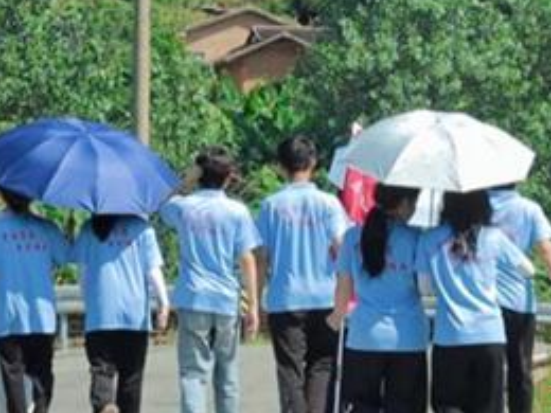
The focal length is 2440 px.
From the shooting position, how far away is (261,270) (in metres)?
14.3

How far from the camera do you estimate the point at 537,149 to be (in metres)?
58.0

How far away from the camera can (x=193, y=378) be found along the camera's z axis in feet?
43.6

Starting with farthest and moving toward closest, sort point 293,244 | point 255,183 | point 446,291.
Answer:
1. point 255,183
2. point 293,244
3. point 446,291

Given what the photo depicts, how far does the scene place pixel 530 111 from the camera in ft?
194

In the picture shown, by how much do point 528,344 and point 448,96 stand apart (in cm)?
4385

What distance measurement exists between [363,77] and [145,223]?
43.6 meters

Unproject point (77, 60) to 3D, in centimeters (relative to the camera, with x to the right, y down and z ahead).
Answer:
(-503, -371, 6173)

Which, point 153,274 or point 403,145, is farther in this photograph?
point 153,274

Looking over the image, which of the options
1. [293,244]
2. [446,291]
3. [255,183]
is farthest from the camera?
[255,183]

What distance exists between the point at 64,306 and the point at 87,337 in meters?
11.7

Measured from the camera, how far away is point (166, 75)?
58.3 meters

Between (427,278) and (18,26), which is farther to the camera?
(18,26)

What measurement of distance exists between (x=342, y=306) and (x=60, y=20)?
170ft

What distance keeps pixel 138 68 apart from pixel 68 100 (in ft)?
111

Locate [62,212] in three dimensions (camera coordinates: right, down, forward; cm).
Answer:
(-286, 9, 3268)

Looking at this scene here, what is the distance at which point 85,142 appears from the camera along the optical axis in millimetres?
14698

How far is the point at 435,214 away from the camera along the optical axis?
12436 millimetres

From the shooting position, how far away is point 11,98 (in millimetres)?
61418

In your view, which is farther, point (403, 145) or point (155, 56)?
point (155, 56)

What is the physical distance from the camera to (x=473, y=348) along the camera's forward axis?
11719 mm

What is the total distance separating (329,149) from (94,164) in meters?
44.6

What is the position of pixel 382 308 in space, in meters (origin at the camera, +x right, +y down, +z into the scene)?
(0.52, 0.49, 11.83)
